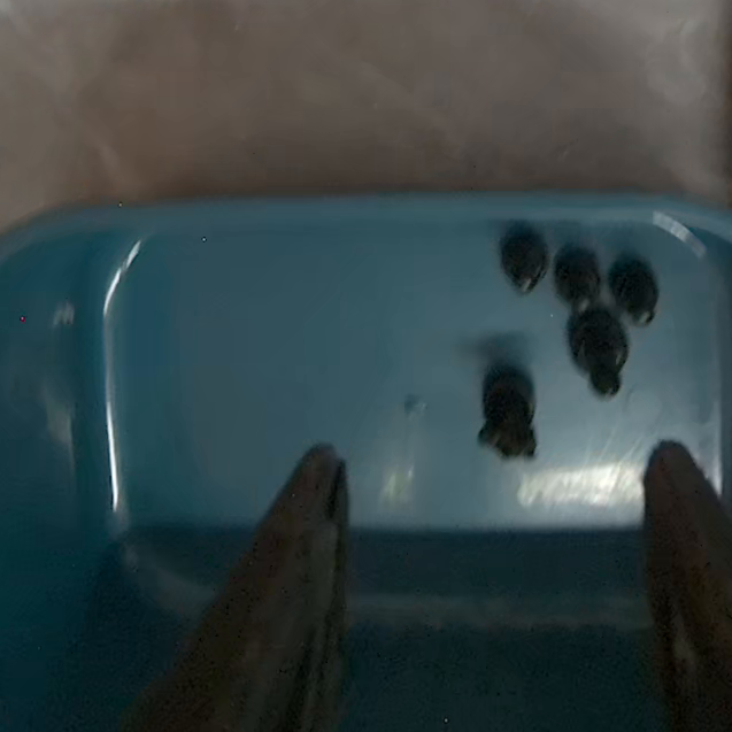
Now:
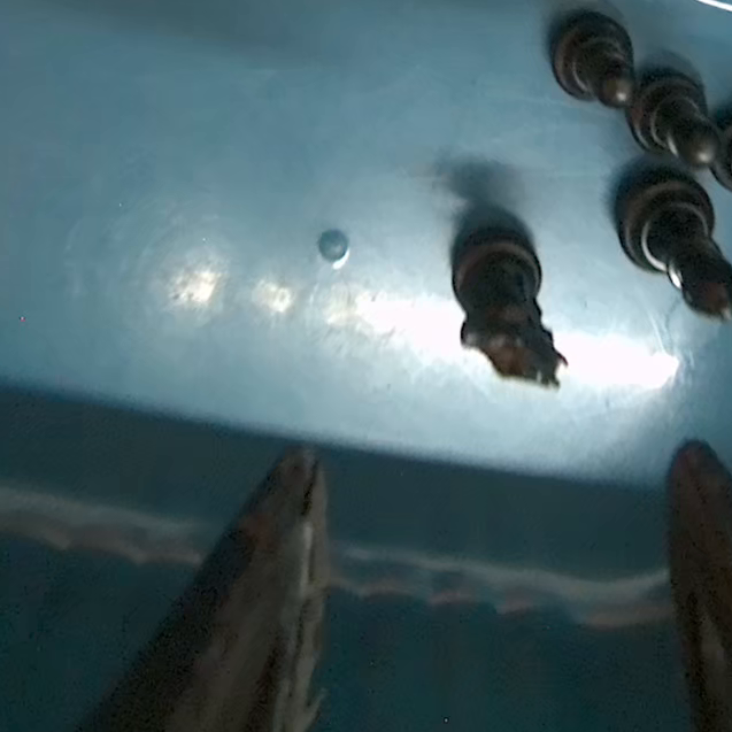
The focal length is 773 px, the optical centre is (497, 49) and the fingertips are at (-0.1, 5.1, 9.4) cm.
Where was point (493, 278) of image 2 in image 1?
[500, 401]
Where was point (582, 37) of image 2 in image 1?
[518, 252]
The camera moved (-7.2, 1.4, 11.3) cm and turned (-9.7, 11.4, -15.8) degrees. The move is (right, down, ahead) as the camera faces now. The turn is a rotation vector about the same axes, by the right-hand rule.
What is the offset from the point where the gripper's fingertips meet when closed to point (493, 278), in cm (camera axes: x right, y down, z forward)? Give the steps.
Same point in image 1: (500, 401)
Lens distortion: small
Without the rotation = (500, 401) rotated by (9.7, -11.4, 15.8) degrees = (274, 229)
Disparity in x = 274 - 493 = -219 px
Pixels from centre = 274 - 497 = -223 px
Depth = (focal length × move right - pixels from centre × move ahead) / disparity = (773 × (-7.2) - (-223) × 11.3) / (-219) = (-5565.6 - (-2519.9)) / (-219) = -3045.7 / (-219) = 13.9 cm
Right of the camera ≈ -0.1 cm
Down from the camera ≈ 3.9 cm
From the fingertips = (right, down, depth) - fingertips = (-0.1, 3.9, 13.9) - (-0.1, 5.1, 9.4) = (0.0, -1.2, 4.5) cm
If I closed now, would that point be between the fingertips? no
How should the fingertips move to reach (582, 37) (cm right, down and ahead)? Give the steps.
Same point in image 1: (518, 252)
Lens distortion: small
Without the rotation = (518, 252) rotated by (9.7, -11.4, 15.8) degrees = (328, 98)
Disparity in x = 328 - 582 = -254 px
Pixels from centre = 328 - 497 = -169 px
Depth = (focal length × move right - pixels from centre × move ahead) / disparity = (773 × (-7.2) - (-169) × 11.3) / (-254) = (-5565.6 - (-1909.7)) / (-254) = -3655.9 / (-254) = 14.4 cm
Right of the camera = (x - centre x) × depth / focal length = (582 - 497) × 14.4 / 773 = 1.6 cm
Down from the camera = (y - centre y) × depth / focal length = (37 - 49) × 14.4 / 773 = -0.2 cm
From the fingertips = (right, down, depth) - fingertips = (1.6, -0.2, 14.4) - (-0.1, 5.1, 9.4) = (1.7, -5.3, 5.0) cm
If I closed now, would that point be between the fingertips? no
